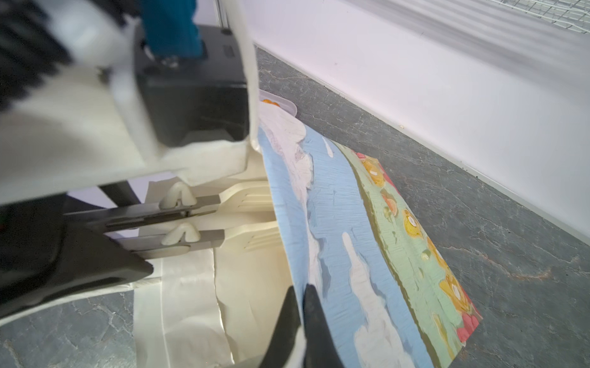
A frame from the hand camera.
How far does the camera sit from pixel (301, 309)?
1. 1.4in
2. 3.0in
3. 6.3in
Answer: 2. 3.0in
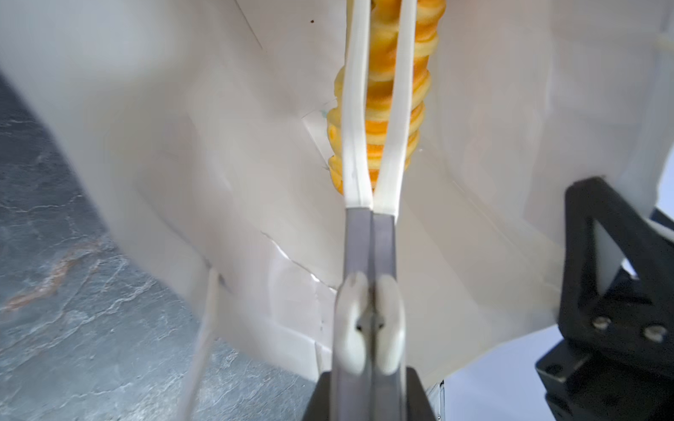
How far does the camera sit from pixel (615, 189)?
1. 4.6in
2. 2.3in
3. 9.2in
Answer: 1. 4.6in
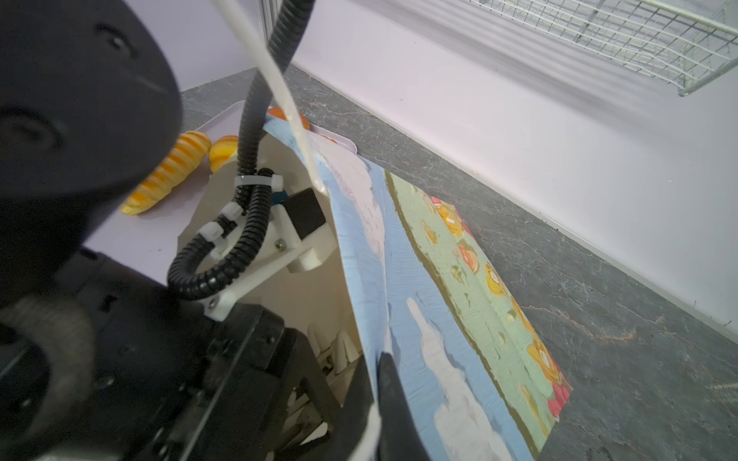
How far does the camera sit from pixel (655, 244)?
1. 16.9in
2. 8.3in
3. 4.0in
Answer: 1. 16.9in
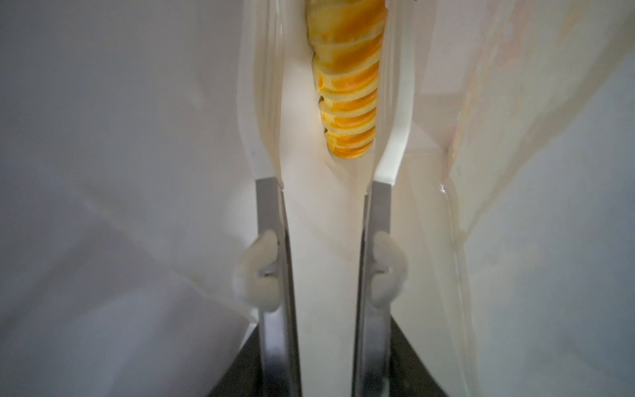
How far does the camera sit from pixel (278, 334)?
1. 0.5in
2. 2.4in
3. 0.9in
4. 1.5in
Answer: 2. 2.4in
